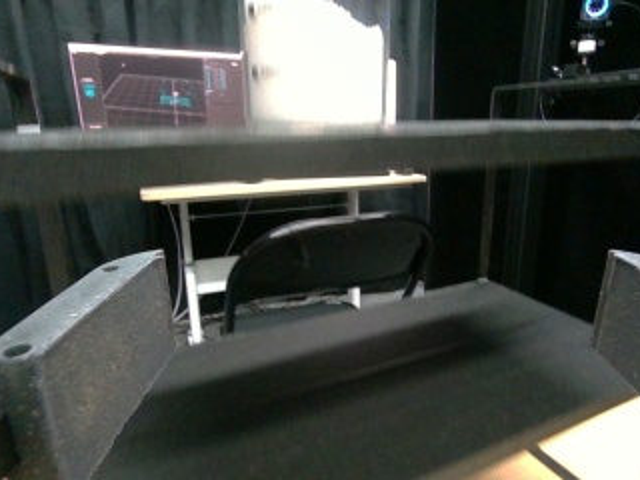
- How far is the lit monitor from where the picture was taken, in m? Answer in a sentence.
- In this image, the depth of the lit monitor is roughly 1.84 meters.
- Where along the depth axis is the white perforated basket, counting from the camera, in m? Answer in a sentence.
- I can't answer that: there isn't a white perforated basket in the photo.
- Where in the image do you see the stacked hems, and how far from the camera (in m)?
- No stacked hems in view, so I can't say.
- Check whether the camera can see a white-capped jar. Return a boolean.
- false
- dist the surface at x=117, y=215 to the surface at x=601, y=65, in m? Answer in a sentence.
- Measured point to point, the surface at x=117, y=215 and the surface at x=601, y=65 are 2.00 meters apart.
